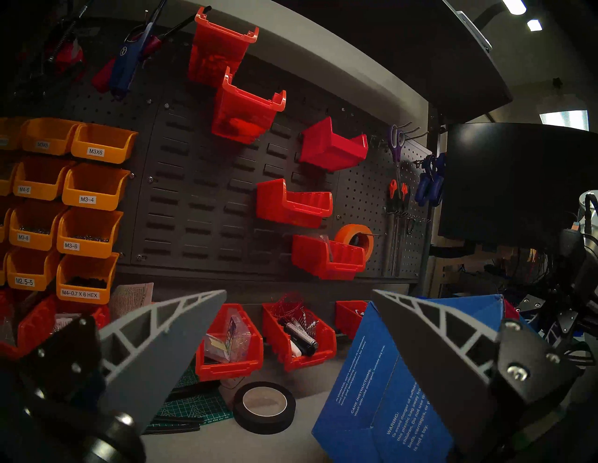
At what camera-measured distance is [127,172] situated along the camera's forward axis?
1.223ft

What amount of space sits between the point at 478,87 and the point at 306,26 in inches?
23.95

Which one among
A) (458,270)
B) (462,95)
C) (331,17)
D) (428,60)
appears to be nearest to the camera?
(331,17)

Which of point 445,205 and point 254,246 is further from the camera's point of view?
point 445,205

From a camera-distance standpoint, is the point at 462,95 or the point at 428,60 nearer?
the point at 428,60

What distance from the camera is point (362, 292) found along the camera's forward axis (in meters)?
0.70

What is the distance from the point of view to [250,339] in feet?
1.20

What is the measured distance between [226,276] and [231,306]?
67 millimetres

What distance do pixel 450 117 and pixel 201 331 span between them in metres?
1.14

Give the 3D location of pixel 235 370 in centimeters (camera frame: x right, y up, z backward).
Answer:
(-9.6, -21.2, -32.9)

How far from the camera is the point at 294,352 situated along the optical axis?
396mm

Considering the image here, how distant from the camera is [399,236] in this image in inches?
29.08

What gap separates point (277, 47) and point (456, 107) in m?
0.70

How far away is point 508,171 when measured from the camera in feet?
1.77

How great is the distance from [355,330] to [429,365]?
0.52m

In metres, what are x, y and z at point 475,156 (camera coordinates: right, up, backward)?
(0.524, 0.225, -0.602)

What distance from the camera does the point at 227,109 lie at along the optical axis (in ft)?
1.11

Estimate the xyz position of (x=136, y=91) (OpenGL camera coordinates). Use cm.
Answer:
(-31.5, 27.5, -37.7)

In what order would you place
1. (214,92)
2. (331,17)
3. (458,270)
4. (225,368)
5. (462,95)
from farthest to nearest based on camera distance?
(458,270) → (462,95) → (331,17) → (214,92) → (225,368)

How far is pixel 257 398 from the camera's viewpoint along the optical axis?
38.2 cm

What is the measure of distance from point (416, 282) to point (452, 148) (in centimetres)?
49.5

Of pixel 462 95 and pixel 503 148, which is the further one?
pixel 462 95

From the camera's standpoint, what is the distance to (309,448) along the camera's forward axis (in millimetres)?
302
